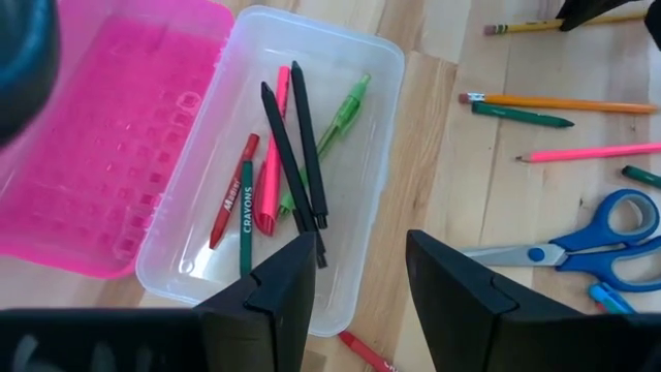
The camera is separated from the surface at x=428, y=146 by 27.3 cm.
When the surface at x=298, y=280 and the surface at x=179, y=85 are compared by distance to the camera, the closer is the surface at x=298, y=280.
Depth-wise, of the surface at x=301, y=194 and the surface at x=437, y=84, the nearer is the surface at x=301, y=194.
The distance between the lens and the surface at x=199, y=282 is 22.3 cm.
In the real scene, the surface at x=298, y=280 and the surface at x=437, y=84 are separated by 26.2 cm, point to point.
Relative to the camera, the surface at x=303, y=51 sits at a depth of 28.0 cm.
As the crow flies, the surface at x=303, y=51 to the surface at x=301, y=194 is 12.9 cm.
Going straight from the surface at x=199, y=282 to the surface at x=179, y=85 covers 15.8 cm.
